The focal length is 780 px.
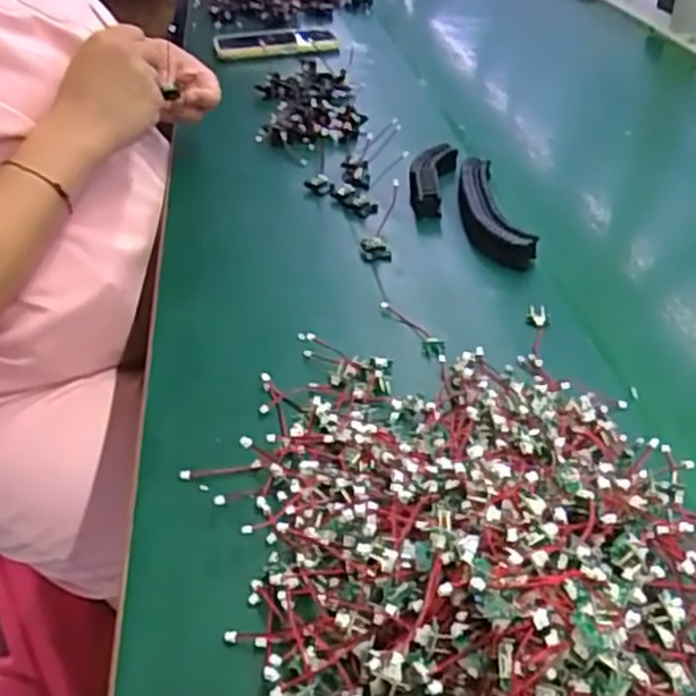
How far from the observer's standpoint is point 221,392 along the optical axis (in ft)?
1.61

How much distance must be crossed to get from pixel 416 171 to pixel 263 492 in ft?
1.30

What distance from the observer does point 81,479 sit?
657 mm

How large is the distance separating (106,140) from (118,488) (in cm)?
29.7

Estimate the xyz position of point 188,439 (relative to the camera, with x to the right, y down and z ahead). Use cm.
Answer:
(-9.4, 5.4, 45.7)

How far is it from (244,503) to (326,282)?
0.768 ft

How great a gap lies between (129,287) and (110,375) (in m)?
0.08

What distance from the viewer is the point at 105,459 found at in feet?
2.26

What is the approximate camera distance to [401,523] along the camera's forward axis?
14.61 inches

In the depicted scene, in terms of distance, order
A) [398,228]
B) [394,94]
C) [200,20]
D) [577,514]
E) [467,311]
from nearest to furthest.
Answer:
[577,514], [467,311], [398,228], [394,94], [200,20]

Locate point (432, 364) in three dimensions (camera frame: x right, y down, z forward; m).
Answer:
(0.055, 0.011, 0.520)

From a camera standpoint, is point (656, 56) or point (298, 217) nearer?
point (298, 217)

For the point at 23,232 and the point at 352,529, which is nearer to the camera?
the point at 352,529

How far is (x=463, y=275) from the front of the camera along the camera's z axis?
2.035 ft

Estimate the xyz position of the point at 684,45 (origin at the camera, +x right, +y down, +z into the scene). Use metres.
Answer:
(0.503, -0.453, 1.188)

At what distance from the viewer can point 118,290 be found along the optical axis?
67.5 centimetres

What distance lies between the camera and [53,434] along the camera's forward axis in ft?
2.18

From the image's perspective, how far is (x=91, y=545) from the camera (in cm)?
65.4

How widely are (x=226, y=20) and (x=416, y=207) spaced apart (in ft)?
2.29

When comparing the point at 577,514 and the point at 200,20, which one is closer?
the point at 577,514

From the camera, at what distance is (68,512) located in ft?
2.11

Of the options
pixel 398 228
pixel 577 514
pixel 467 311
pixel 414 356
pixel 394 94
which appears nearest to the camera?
pixel 577 514

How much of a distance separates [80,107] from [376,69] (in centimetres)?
59.9
